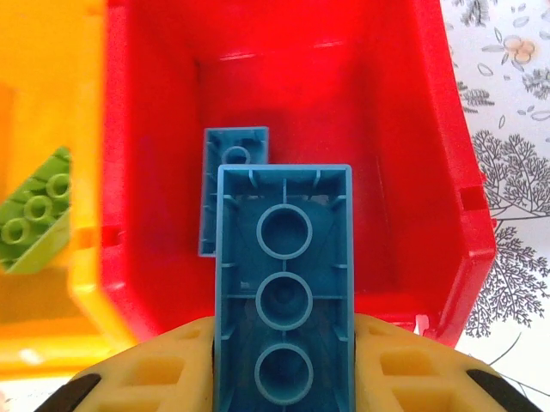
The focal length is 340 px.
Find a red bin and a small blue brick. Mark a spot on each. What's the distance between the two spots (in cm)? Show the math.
Red bin: pixel (447, 172), depth ≈ 10.4 cm
Small blue brick: pixel (234, 189), depth ≈ 9.2 cm
Offset across the image ≈ 6.5 cm
Depth offset = 10.4 - 9.2 = 1.2 cm
Total distance = √(offset across the image² + depth offset²) = √(6.5² + 1.2²) = 6.6 cm
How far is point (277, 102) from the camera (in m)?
0.19
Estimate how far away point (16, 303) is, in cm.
18.5
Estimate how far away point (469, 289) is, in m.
0.11
